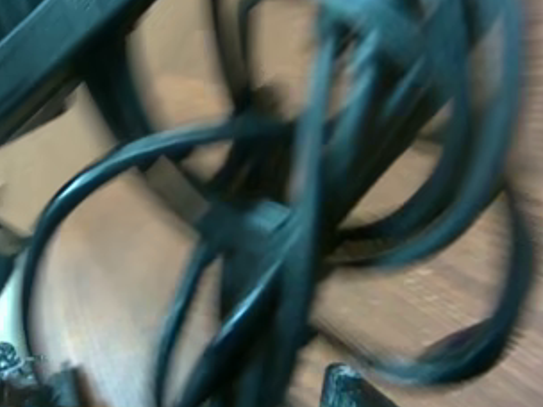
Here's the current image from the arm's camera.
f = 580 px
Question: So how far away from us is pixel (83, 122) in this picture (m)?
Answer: approximately 0.954m

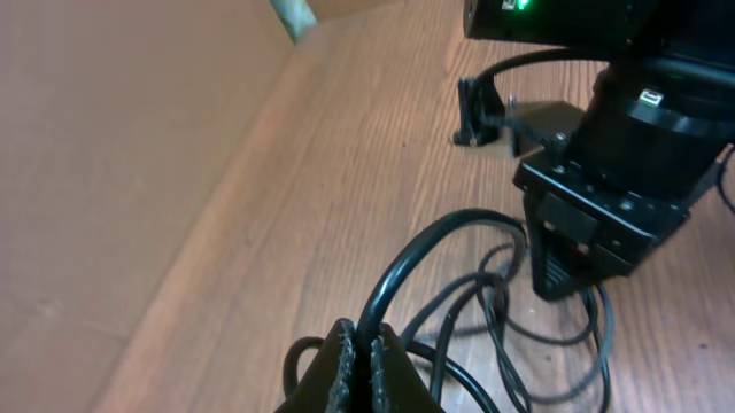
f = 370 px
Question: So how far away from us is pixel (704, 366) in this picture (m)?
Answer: approximately 0.274m

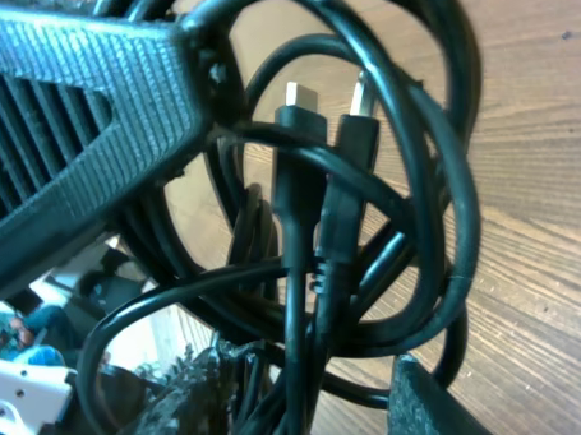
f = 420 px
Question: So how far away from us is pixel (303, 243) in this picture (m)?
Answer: approximately 0.092m

